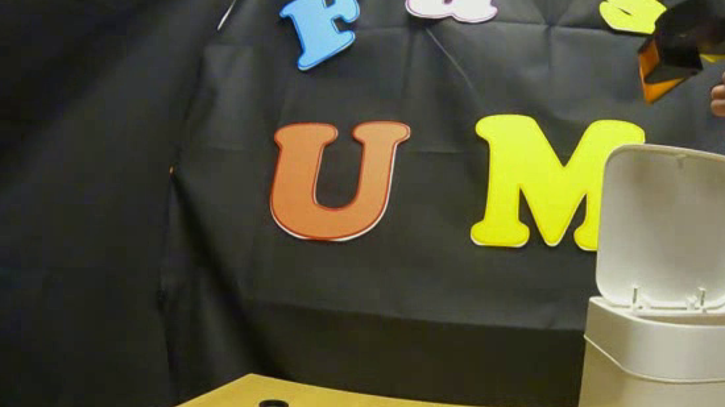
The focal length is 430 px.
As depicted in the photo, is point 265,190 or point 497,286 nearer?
point 497,286

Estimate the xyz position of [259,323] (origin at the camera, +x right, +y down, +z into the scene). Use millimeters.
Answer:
(-233, 285, 865)

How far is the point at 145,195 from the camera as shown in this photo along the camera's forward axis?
881 millimetres

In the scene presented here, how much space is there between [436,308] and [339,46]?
2.463 feet

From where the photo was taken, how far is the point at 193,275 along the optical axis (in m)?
0.916

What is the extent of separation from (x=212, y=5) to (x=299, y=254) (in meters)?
0.835

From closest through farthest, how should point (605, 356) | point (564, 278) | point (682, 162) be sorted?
point (605, 356) < point (682, 162) < point (564, 278)

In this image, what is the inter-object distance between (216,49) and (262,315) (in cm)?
77.9

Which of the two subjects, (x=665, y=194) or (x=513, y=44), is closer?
(x=665, y=194)

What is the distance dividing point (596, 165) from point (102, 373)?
116.2 cm

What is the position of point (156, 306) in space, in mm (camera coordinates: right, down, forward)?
(-491, 246, 875)

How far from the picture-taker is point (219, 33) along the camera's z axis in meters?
1.039

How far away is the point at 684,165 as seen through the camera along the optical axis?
0.370 metres

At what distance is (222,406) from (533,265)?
62.8cm

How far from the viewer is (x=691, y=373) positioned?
192 millimetres

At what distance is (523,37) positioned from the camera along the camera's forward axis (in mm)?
887

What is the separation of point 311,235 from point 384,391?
39.7 cm

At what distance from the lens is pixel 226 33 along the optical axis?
40.79 inches

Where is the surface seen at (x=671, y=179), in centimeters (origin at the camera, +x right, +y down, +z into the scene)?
(33.6, -4.4, 37.6)

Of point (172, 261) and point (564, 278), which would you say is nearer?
point (564, 278)

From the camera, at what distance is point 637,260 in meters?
0.386

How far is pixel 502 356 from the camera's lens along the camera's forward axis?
2.230ft

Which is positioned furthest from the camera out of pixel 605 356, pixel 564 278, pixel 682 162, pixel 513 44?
pixel 513 44
